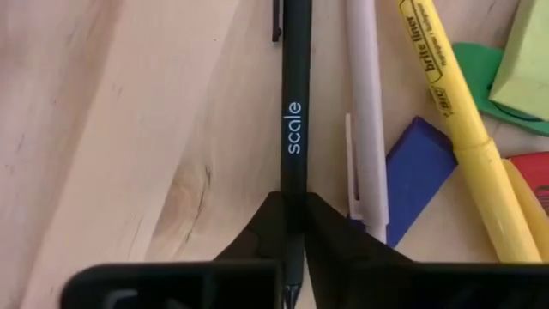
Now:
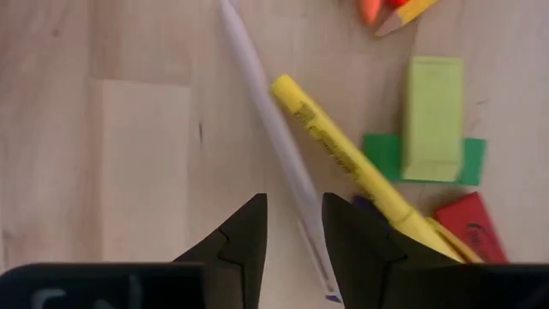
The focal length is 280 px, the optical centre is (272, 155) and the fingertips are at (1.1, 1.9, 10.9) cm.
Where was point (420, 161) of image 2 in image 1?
[522, 78]
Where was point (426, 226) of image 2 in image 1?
[500, 164]
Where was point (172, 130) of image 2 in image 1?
out of view
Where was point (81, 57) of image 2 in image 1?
out of view
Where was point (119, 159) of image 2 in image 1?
out of view
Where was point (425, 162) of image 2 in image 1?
[528, 81]
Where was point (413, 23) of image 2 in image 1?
out of view
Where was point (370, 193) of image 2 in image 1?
[448, 104]
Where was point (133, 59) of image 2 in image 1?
out of view
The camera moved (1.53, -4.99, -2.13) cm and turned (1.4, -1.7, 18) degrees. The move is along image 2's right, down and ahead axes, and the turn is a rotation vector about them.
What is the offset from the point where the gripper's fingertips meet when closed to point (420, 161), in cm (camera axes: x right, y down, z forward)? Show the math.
In image 1: (522, 78)
Lens distortion: small
Without the rotation = (522, 78) rotated by (-1.4, 1.7, -18) degrees = (499, 8)
Disparity in y = 8 - 161 = -153 px
Pixels from centre = 8 - 155 = -147 px
Depth = (focal length * move down - pixels from centre * move ahead) / disparity = (280 * (-4.99) - (-147) * (-2.13)) / (-153) = (-1397.2 - 313.11) / (-153) = -1710.31 / (-153) = 11.2 cm
Right of the camera = (x - centre x) * depth / focal length = (420 - 272) * 11.2 / 280 = 5.9 cm
Down from the camera = (y - centre y) * depth / focal length = (161 - 155) * 11.2 / 280 = 0.2 cm
Offset = (right, down, depth) - fingertips = (5.9, 0.2, 11.2) - (1.1, 1.9, 10.9) = (4.8, -1.7, 0.3) cm
Is that point where the fingertips would close? maybe
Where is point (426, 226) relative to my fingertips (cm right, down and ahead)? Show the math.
In image 1: (500, 164)
Lens distortion: small
Without the rotation = (500, 164) rotated by (-1.4, 1.7, -18) degrees = (506, 97)
Disparity in y = 97 - 226 = -129 px
Pixels from centre = 97 - 155 = -58 px
Depth = (focal length * move down - pixels from centre * move ahead) / disparity = (280 * (-4.99) - (-58) * (-2.13)) / (-129) = (-1397.2 - 123.54) / (-129) = -1520.74 / (-129) = 11.8 cm
Right of the camera = (x - centre x) * depth / focal length = (426 - 272) * 11.8 / 280 = 6.5 cm
Down from the camera = (y - centre y) * depth / focal length = (226 - 155) * 11.8 / 280 = 3.0 cm
Offset = (right, down, depth) - fingertips = (6.5, 3.0, 11.8) - (1.1, 1.9, 10.9) = (5.4, 1.1, 0.9) cm
Is that point where the fingertips would close? no
